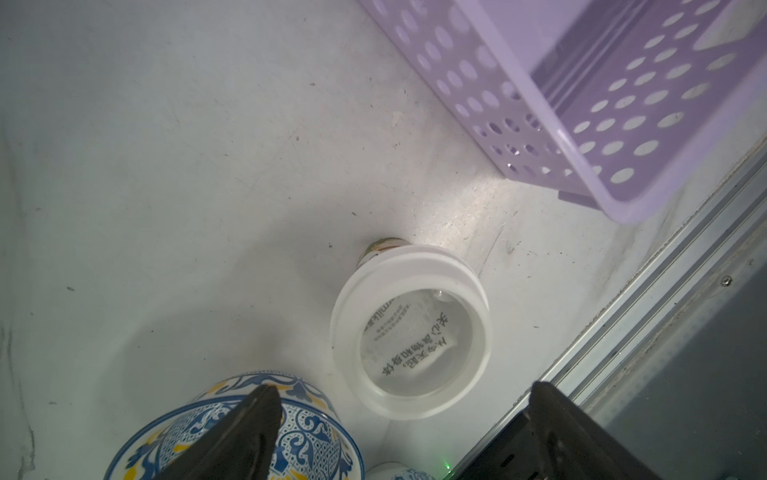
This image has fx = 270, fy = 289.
The gap between the jaw tips and the white lid at (456, 281) is about 0.044 m.
In the camera picture, the vertical way to aim at the lilac basket at (597, 94) is up.
Along the tool axis, the lilac basket at (597, 94) sits beyond the tool tip by 0.128 m.
